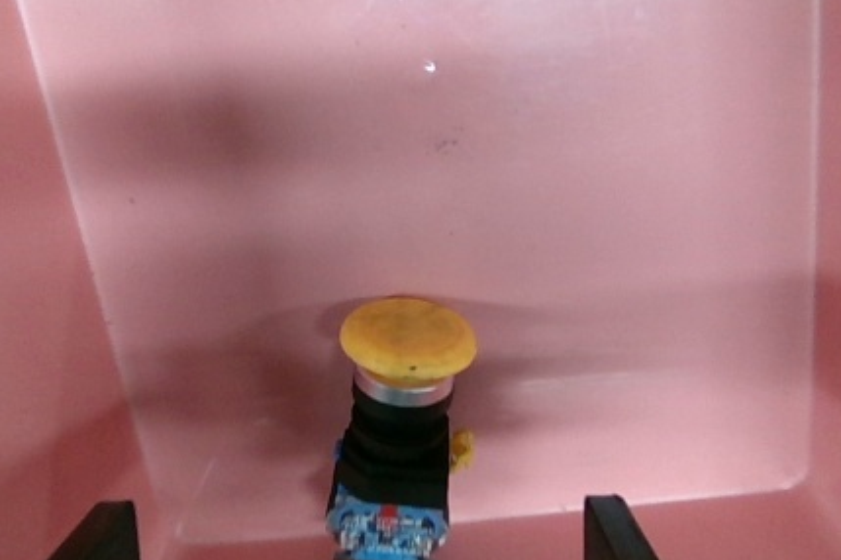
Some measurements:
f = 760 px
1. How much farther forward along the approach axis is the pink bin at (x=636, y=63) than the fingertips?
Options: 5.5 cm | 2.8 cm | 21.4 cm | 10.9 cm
5.5 cm
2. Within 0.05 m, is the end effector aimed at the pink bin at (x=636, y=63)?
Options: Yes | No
No
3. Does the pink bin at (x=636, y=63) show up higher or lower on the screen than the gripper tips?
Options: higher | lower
higher
